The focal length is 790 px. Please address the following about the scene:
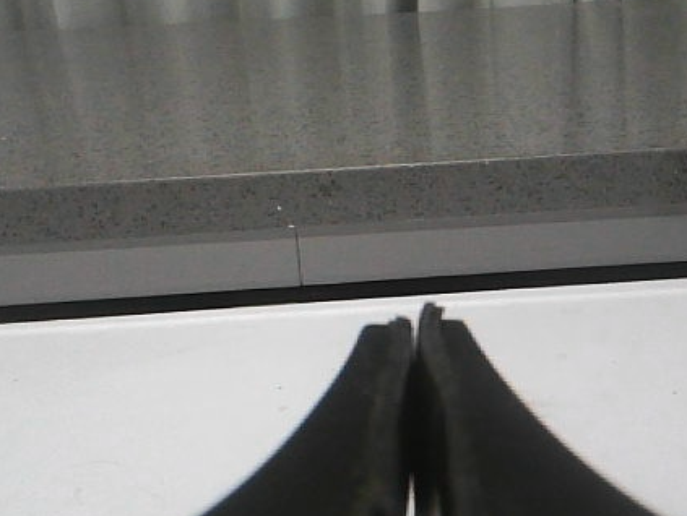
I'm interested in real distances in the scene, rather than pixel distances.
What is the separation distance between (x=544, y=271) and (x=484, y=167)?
9.7cm

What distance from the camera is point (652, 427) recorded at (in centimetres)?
40.4

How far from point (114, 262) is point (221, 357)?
0.359 ft

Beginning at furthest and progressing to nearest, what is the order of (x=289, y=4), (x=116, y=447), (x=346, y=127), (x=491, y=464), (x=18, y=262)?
(x=289, y=4) → (x=346, y=127) → (x=18, y=262) → (x=116, y=447) → (x=491, y=464)

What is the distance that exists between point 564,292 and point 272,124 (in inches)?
10.02

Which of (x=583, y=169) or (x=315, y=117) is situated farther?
(x=315, y=117)

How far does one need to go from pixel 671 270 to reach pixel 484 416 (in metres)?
0.498

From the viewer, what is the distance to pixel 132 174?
52.9cm

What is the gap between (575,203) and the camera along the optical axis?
50.8 centimetres

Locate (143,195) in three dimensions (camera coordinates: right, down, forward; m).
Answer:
(-0.126, -0.040, 0.518)

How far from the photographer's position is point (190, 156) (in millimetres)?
552

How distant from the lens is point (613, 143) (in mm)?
510

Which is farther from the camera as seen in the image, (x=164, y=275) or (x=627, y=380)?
(x=164, y=275)

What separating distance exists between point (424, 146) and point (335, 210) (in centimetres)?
7.7

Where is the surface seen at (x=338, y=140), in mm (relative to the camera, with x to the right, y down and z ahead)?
(-4, -83, 562)

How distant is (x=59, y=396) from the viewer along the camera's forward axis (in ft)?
1.575

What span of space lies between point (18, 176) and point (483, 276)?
0.317 m

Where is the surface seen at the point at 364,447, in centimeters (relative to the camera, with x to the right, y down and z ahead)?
(0.2, 2.0, 8.5)

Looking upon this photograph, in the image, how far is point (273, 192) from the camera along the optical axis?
514mm

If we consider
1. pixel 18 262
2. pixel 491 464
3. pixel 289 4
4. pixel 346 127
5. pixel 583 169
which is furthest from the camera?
pixel 289 4

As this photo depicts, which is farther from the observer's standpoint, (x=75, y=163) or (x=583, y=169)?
(x=75, y=163)

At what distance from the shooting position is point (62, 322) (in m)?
0.559

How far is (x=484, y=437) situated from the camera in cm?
8.5
